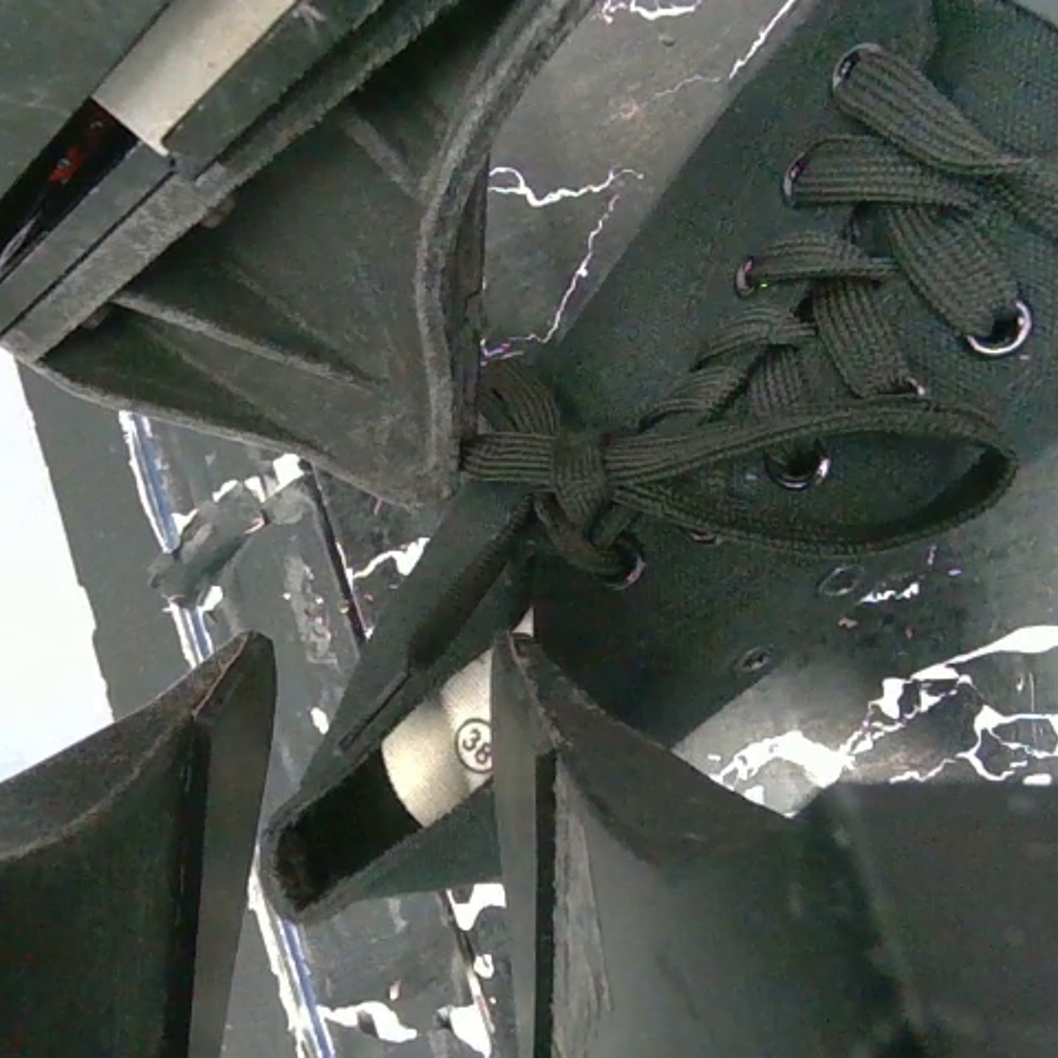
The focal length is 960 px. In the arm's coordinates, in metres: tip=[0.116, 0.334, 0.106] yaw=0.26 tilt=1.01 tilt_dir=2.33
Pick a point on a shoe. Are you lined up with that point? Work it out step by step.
Shoe: pixel (973, 232)
Where the gripper would land if it went straight down: (627, 603)
Offset right in the picture ≈ 0.076 m
Offset up in the picture ≈ 0.061 m
Picture right, in the arm's axes = (cos(yaw), sin(yaw)) = (cos(0.26), sin(0.26)) = (0.966, 0.257)
Picture up, in the arm's axes = (-sin(yaw), cos(yaw)) = (-0.257, 0.966)
Move = offset right * picture right + offset up * picture up = 0.076 * (0.966, 0.257) + 0.061 * (-0.257, 0.966) = (0.058, 0.078) m
New position = tip + move = (0.116, 0.334) + (0.058, 0.078) = (0.174, 0.412) m
Length of the move = sqrt(0.058^2 + 0.078^2) = 0.097 m
Lined up (within 0.02 m)? 0.097 >= 0.02, so no
